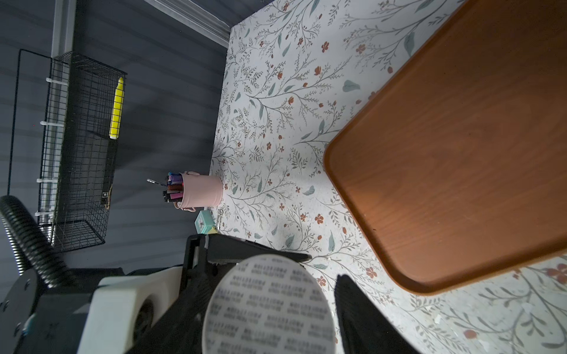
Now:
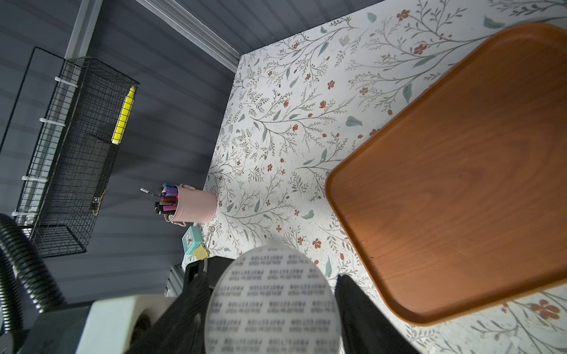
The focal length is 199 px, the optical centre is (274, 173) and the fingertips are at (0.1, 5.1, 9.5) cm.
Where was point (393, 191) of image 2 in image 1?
[395, 158]
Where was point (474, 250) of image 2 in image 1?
[483, 215]
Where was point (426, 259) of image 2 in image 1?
[431, 228]
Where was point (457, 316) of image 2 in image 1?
[464, 284]
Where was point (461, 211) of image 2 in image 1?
[470, 174]
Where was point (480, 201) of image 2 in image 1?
[491, 161]
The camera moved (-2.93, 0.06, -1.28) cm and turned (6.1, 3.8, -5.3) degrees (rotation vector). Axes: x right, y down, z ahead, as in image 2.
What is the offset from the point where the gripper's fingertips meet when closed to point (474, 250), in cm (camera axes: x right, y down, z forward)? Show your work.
Same point in image 1: (483, 215)
Lens distortion: small
Corrected for the turn = (483, 215) rotated by (-6.1, -3.8, 5.3) degrees = (458, 252)
Parallax in x = 458 − 474 = -16 px
Pixels from centre = 458 − 274 = 184 px
Depth = (focal length × move right − pixels from centre × move ahead) / parallax = (199 × (-2.93) − 184 × (-1.28)) / (-16) = (-583.07 − (-235.52)) / (-16) = -347.55 / (-16) = 21.7 cm
Right of the camera ≈ 21.9 cm
Down from the camera ≈ 7.8 cm
From the fingertips = (right, down, depth) − fingertips = (21.9, 7.8, 21.7) − (0.1, 5.1, 9.5) = (21.8, 2.7, 12.2) cm
Between the fingers? no
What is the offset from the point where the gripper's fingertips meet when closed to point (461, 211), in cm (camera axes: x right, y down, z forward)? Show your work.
Same point in image 1: (470, 174)
Lens distortion: small
Corrected for the turn = (470, 174) rotated by (-6.1, -3.8, 5.3) degrees = (446, 211)
Parallax in x = 446 − 461 = -15 px
Pixels from centre = 446 − 274 = 172 px
Depth = (focal length × move right − pixels from centre × move ahead) / parallax = (199 × (-2.93) − 172 × (-1.28)) / (-15) = (-583.07 − (-220.16)) / (-15) = -362.91 / (-15) = 24.2 cm
Right of the camera ≈ 22.8 cm
Down from the camera ≈ 4.3 cm
From the fingertips = (right, down, depth) − fingertips = (22.8, 4.3, 24.2) − (0.1, 5.1, 9.5) = (22.7, -0.8, 14.7) cm
Between the fingers? no
